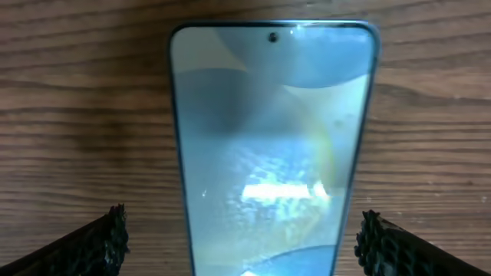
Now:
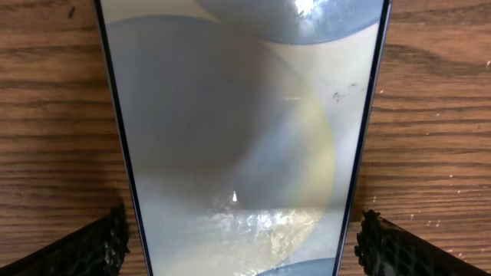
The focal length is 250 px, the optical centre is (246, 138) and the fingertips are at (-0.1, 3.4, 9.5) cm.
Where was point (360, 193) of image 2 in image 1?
[356, 194]
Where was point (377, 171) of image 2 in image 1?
[371, 177]
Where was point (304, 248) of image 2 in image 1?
[311, 236]
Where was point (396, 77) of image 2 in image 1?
[385, 107]
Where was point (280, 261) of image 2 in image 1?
[292, 245]
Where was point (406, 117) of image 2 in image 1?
[394, 137]
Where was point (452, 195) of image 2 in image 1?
[432, 198]
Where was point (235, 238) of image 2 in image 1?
[257, 227]
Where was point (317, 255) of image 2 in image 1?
[322, 242]
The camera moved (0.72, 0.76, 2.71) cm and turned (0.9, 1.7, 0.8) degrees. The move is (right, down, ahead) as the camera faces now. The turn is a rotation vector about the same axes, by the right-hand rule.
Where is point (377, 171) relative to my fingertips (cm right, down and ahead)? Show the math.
Match in image 1: (371, 177)
Lens distortion: small
Corrected for the turn = (371, 177) rotated by (-0.9, -1.7, -0.8) degrees = (363, 179)
Disparity in x = 363 − 377 = -14 px
Pixels from centre = 363 − 246 = 117 px
Depth = (focal length × move right − pixels from centre × move ahead) / disparity = (250 × 0.72 − 117 × 2.71) / (-14) = (180 − 317.07) / (-14) = -137.07 / (-14) = 9.8 cm
Right of the camera = (x − centre x) × depth / focal length = (377 − 246) × 9.8 / 250 = 5.1 cm
Down from the camera = (y − centre y) × depth / focal length = (171 − 138) × 9.8 / 250 = 1.3 cm
Offset = (right, down, depth) − fingertips = (5.1, 1.3, 9.8) − (-0.1, 3.4, 9.5) = (5.2, -2.1, 0.3) cm
Between the fingers? no
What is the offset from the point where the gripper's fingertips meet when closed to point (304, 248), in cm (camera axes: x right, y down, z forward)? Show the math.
Match in image 1: (311, 236)
Lens distortion: small
Corrected for the turn = (311, 236) rotated by (-0.9, -1.7, -0.8) degrees = (305, 239)
Disparity in y = 239 − 248 = -9 px, too small to triangulate
Depth ≈ 10.1 cm
Right of the camera = (x − centre x) × depth / focal length = (304 − 246) × 10.1 / 250 = 2.3 cm
Down from the camera = (y − centre y) × depth / focal length = (248 − 138) × 10.1 / 250 = 4.4 cm
Offset = (right, down, depth) − fingertips = (2.3, 4.4, 10.1) − (-0.1, 3.4, 9.5) = (2.4, 1.0, 0.6) cm
Between the fingers? maybe
